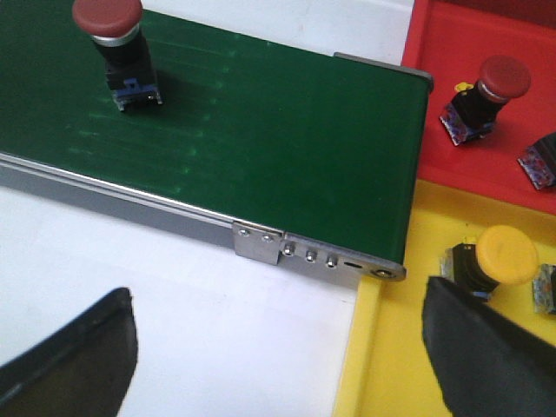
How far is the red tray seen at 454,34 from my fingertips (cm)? 41.5
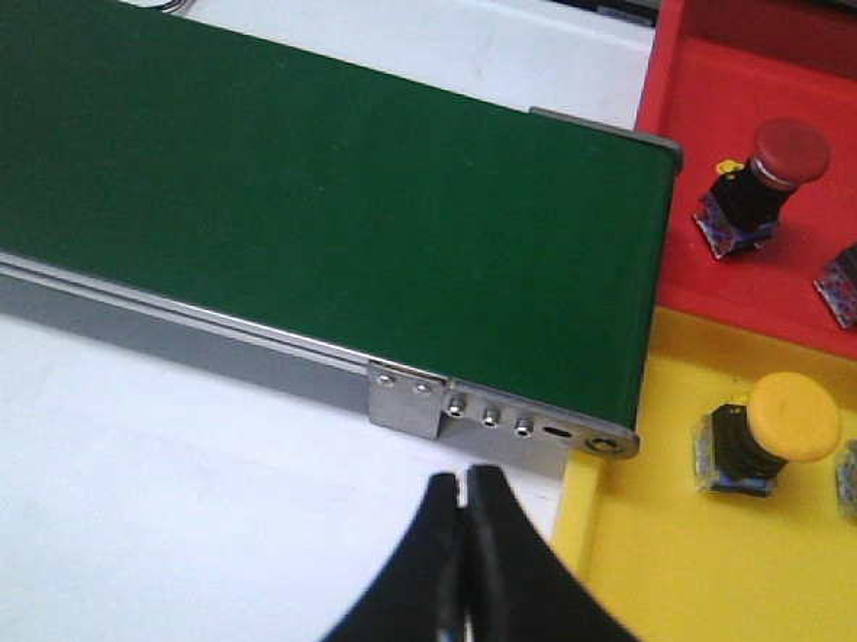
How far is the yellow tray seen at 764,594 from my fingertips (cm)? 26.1
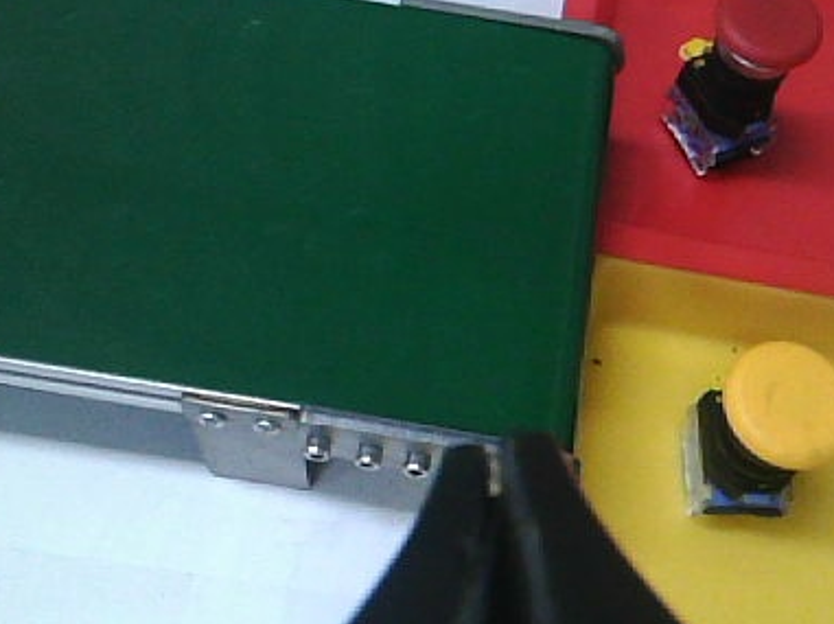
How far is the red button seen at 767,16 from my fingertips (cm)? 29.3
